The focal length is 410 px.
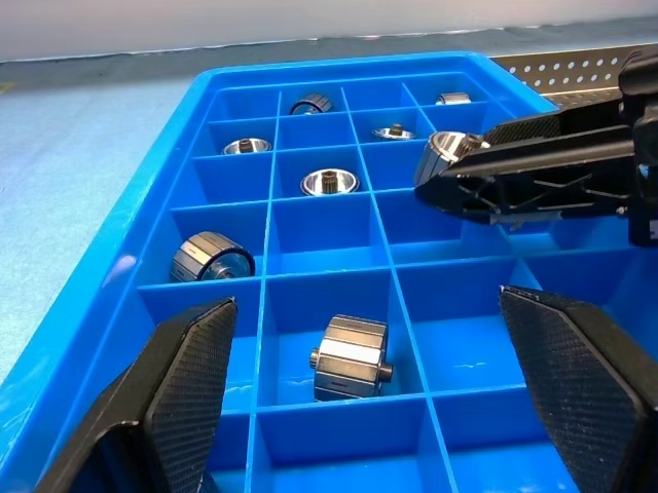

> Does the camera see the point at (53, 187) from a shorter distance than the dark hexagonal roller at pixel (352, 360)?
No.
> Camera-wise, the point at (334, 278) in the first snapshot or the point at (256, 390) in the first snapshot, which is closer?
point at (256, 390) in the first snapshot
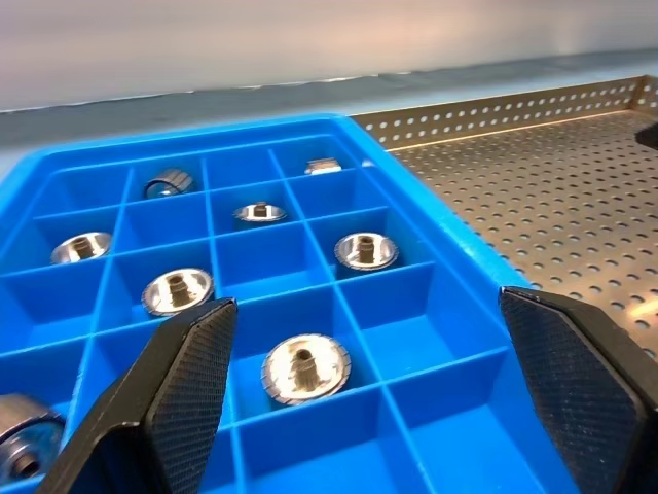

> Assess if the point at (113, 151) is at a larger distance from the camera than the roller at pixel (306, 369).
Yes.
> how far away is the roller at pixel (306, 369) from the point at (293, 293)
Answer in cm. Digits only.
3.8
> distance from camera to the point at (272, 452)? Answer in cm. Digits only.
14.6
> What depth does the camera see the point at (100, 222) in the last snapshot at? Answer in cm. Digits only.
24.3
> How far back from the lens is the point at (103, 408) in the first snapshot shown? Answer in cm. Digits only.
6.2
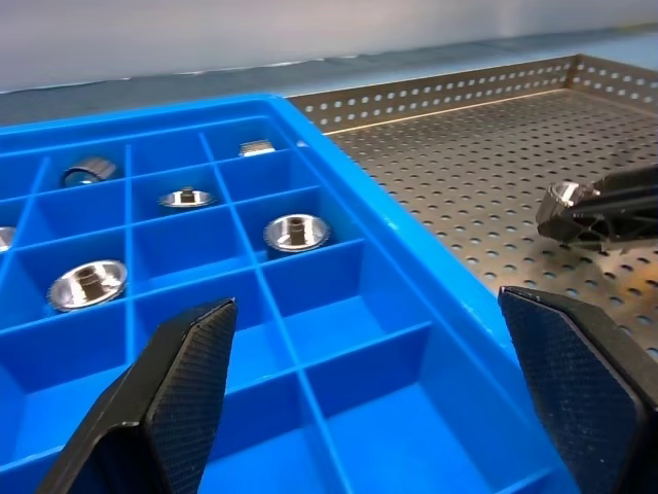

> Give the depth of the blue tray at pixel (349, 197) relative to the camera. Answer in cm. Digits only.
20.7
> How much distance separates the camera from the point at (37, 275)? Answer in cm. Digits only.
19.3
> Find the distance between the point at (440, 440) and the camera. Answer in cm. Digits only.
15.1
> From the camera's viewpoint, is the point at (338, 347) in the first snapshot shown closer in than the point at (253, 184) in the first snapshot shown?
Yes.
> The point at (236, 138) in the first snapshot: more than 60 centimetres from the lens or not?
No.
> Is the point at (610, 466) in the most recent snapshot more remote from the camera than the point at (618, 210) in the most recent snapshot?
No.
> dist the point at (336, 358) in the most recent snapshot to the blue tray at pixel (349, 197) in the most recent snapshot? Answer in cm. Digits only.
9.2
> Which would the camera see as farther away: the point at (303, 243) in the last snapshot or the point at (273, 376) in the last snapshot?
point at (303, 243) in the last snapshot
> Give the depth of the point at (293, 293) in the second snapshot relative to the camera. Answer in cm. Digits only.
18.6
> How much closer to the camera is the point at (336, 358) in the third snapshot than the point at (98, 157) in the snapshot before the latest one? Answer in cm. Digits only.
14.3
